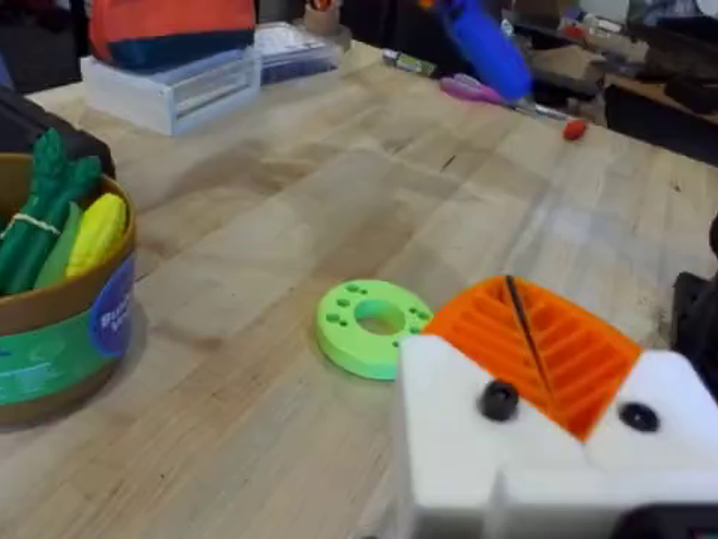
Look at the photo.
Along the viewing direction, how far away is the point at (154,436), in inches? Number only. 12.2
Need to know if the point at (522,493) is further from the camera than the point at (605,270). no
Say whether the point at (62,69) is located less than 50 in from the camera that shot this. no
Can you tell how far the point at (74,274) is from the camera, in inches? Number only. 11.1
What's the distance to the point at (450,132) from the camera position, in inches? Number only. 29.4
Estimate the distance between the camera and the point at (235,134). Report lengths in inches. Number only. 24.6
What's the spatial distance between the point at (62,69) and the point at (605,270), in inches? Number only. 115.2
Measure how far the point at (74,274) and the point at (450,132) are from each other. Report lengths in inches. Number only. 22.5
